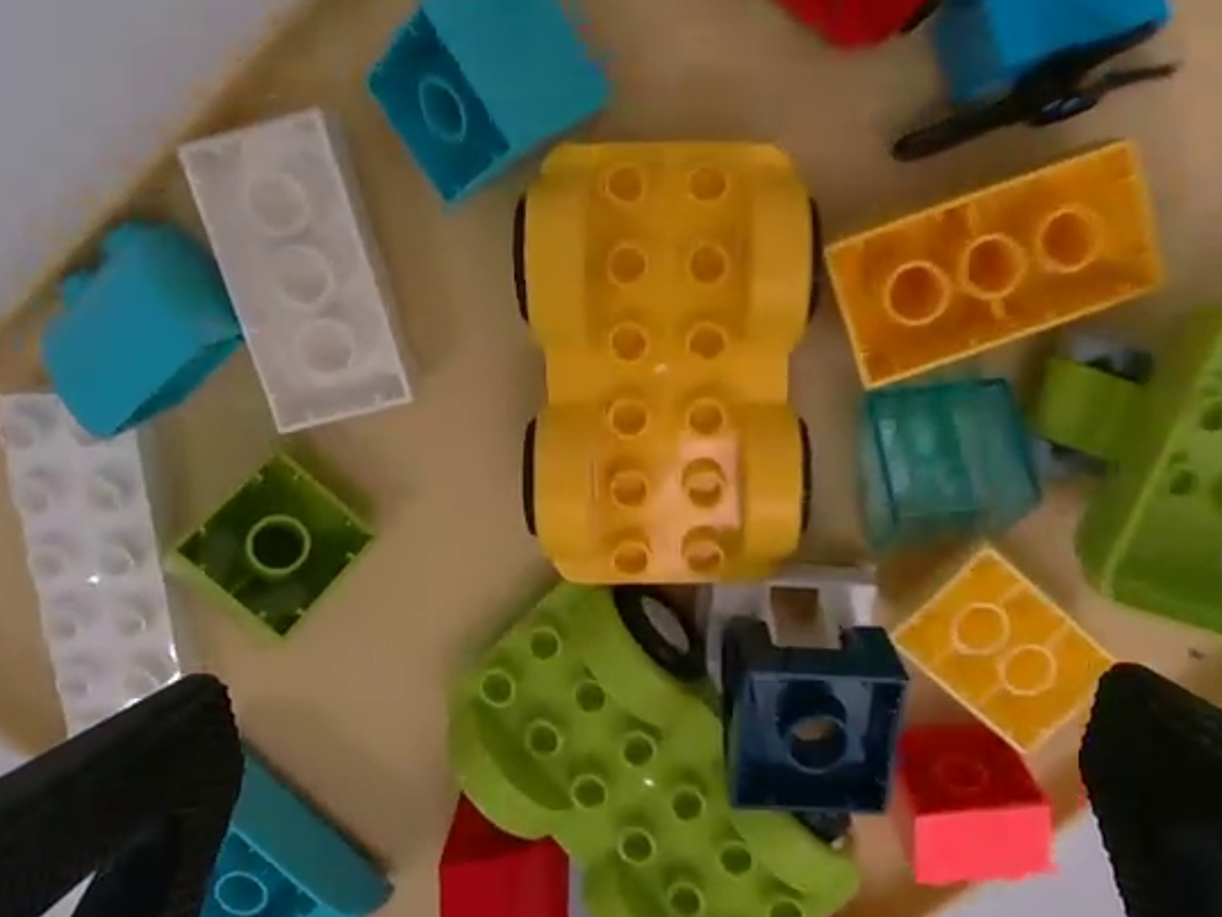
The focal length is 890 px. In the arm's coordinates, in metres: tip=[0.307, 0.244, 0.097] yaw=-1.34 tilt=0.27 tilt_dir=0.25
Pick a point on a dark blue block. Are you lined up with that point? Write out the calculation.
Dark blue block: pixel (811, 713)
Where the gripper would land: (667, 477)
Gap right in the picture ≈ 0.028 m
Gap up in the picture ≈ -0.043 m
Picture right, in the arm's axes = (cos(yaw), sin(yaw)) = (cos(-1.34), sin(-1.34)) = (0.229, -0.973)
Picture up, in the arm's axes = (-sin(yaw), cos(yaw)) = (0.973, 0.229)
Move = gap right × picture right + gap up × picture up = 0.028 × (0.229, -0.973) + (-0.043) × (0.973, 0.229) = (-0.035, -0.037) m
Goal = tip + move = (0.307, 0.244) + (-0.035, -0.037) = (0.272, 0.207) m
Length of the move = √((-0.035)² + (-0.037)²) = 0.051 m
Lined up (within 0.02 m)? 0.051 ≥ 0.02, so no
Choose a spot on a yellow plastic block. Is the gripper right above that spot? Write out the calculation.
Yellow plastic block: pixel (1038, 251)
Where the gripper would land: (667, 477)
Gap right in the picture ≈ 0.077 m
Gap up in the picture ≈ 0.048 m
Picture right, in the arm's axes = (cos(yaw), sin(yaw)) = (cos(-1.34), sin(-1.34)) = (0.229, -0.973)
Picture up, in the arm's axes = (-sin(yaw), cos(yaw)) = (0.973, 0.229)
Move = gap right × picture right + gap up × picture up = 0.077 × (0.229, -0.973) + 0.048 × (0.973, 0.229) = (0.064, -0.064) m
Goal = tip + move = (0.307, 0.244) + (0.064, -0.064) = (0.371, 0.180) m
Length of the move = √(0.064² + (-0.064)²) = 0.091 m
Lined up (within 0.02 m)? 0.091 ≥ 0.02, so no
